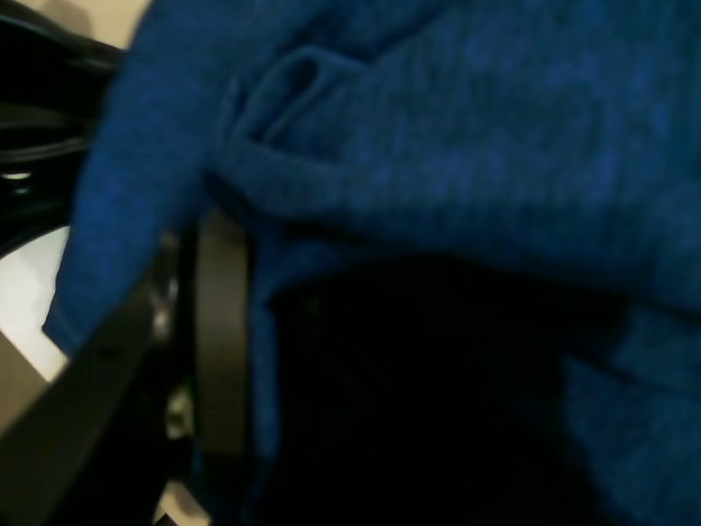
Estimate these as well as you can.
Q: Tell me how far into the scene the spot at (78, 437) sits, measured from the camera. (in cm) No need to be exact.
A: That's 6 cm.
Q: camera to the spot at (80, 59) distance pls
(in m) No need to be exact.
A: Approximately 0.18 m.
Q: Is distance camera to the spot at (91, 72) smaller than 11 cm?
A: nope
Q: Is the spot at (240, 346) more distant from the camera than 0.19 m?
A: nope
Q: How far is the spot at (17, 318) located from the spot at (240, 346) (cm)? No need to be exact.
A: Estimated: 18 cm.
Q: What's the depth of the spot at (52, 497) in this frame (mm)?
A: Roughly 53 mm.
